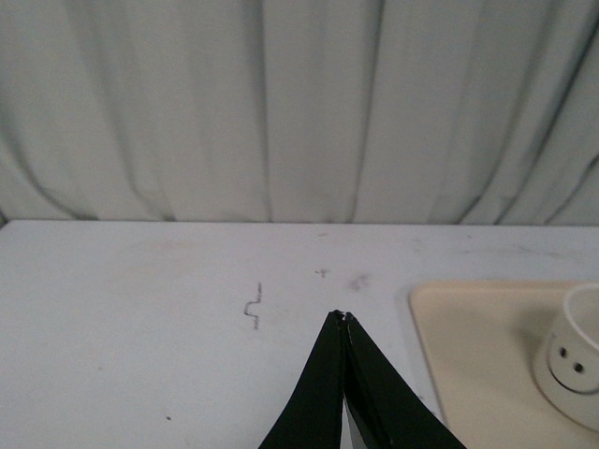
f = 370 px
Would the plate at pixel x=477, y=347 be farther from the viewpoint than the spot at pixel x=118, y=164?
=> no
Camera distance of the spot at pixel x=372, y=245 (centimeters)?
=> 51.1 cm
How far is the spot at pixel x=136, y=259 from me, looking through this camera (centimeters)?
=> 48.9 cm
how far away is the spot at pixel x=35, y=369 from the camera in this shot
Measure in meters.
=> 0.352 m
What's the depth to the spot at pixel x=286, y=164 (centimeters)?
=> 47.6 cm
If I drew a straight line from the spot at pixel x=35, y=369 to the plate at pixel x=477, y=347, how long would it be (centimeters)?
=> 43.0 cm
